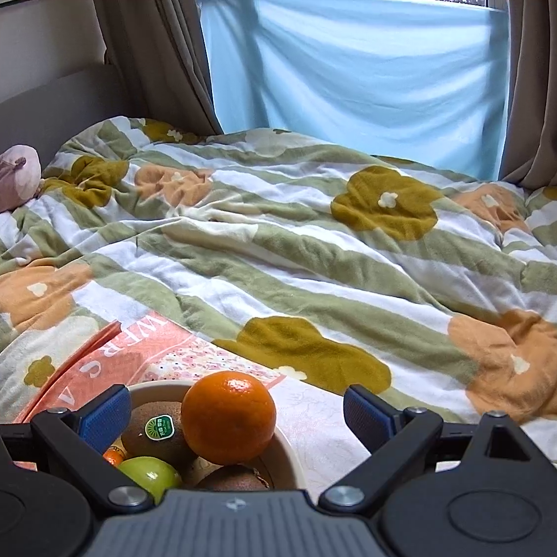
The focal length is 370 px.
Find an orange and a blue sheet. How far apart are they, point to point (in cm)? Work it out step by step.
Orange: at (228, 411), depth ~ 21.8 cm
Blue sheet: at (406, 79), depth ~ 100.1 cm
Offset across the image ~ 103.0 cm
Depth offset = 100.1 - 21.8 = 78.3 cm
Total distance = sqrt(offset across the image**2 + depth offset**2) = sqrt(103.0**2 + 78.3**2) = 129.4 cm
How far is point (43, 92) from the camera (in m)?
1.04
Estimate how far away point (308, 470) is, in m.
0.25
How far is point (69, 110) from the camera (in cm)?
114.0
